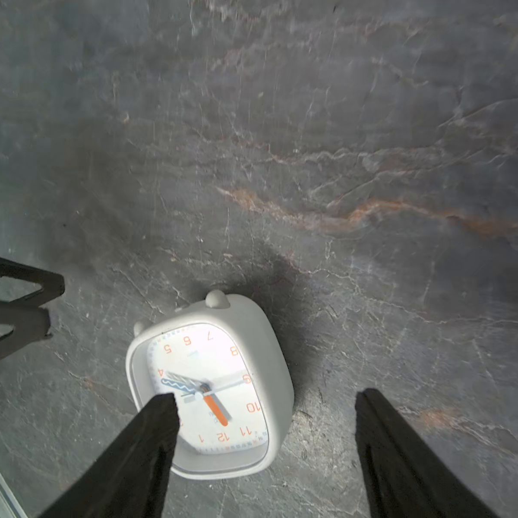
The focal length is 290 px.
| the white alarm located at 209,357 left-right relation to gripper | Left |
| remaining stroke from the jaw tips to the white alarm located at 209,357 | 6.5 centimetres |
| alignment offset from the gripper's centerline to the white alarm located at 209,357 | Left: 3.4 centimetres and down: 4.2 centimetres |
